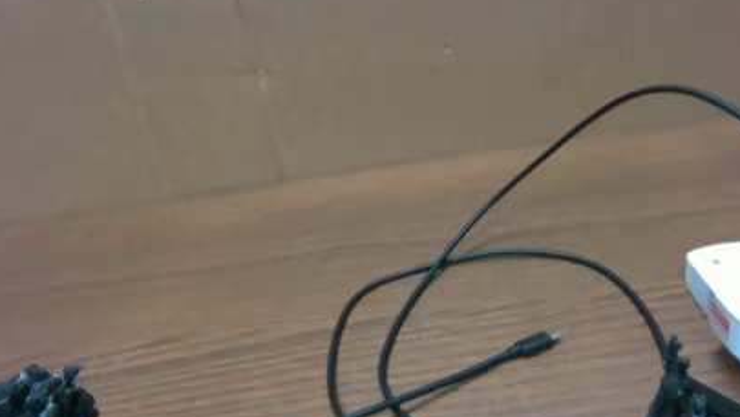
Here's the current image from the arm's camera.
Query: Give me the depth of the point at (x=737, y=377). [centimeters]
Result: 31.2 centimeters.
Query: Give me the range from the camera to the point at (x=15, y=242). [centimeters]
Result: 65.7 centimeters.
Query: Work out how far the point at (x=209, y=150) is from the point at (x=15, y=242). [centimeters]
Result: 24.1 centimeters.
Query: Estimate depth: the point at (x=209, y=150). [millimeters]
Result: 653 millimeters.
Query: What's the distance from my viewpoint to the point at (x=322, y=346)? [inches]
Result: 15.7 inches.
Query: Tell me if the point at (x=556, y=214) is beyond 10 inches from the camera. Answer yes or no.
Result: Yes.
